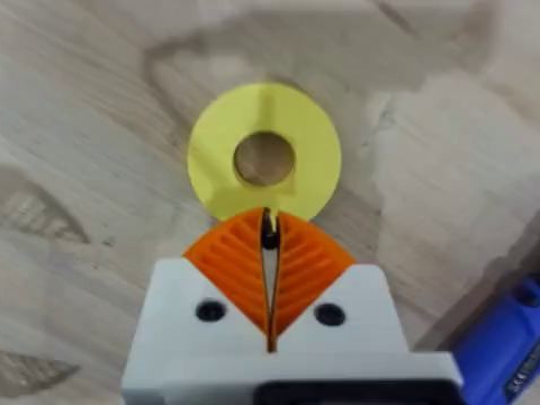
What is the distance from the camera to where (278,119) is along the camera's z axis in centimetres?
22.4

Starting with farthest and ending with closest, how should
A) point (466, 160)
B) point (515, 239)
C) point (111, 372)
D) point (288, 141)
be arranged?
point (111, 372) > point (515, 239) > point (466, 160) > point (288, 141)

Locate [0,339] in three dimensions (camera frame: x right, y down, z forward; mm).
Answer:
(-192, 98, 289)

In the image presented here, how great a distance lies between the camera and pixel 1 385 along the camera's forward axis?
303 mm

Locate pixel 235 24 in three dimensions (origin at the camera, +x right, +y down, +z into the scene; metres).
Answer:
(-0.019, -0.096, 0.219)

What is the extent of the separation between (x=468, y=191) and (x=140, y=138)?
8.01 inches

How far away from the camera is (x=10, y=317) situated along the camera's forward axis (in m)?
0.283

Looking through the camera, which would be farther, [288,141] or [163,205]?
[163,205]

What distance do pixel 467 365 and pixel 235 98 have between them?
219mm

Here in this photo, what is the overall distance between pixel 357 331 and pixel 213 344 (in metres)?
0.047

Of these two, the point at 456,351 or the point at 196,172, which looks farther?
the point at 456,351

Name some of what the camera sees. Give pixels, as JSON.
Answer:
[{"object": "small dark screw", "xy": [268, 234]}]

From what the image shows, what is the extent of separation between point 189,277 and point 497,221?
21.1 centimetres

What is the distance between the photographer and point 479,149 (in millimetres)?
250

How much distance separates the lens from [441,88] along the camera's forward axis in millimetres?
236

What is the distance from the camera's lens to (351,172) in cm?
25.2

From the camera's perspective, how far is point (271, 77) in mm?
230

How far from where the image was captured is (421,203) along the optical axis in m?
0.261
